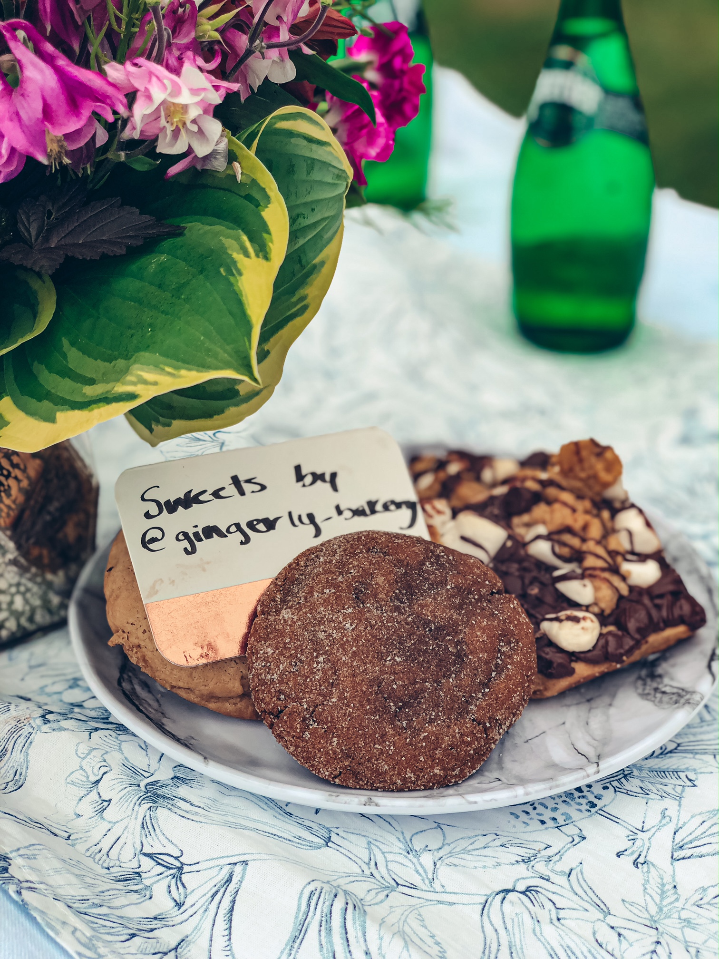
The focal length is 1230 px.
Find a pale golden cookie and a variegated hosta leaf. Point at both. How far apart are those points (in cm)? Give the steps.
Pale golden cookie: pixel (145, 652), depth ≈ 37.1 cm
Variegated hosta leaf: pixel (294, 282), depth ≈ 35.2 cm
Gap in the image plane ≈ 11.8 cm
Depth gap = 37.1 - 35.2 = 1.9 cm
Total distance = √(gap in the image plane² + depth gap²) = √(11.8² + 1.9²) = 12.0 cm
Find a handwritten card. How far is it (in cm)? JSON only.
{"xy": [250, 527], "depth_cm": 39.1}
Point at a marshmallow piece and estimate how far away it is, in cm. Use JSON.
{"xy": [480, 532], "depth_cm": 42.7}
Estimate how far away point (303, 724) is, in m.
0.346
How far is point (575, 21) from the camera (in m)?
0.551
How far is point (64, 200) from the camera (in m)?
0.315
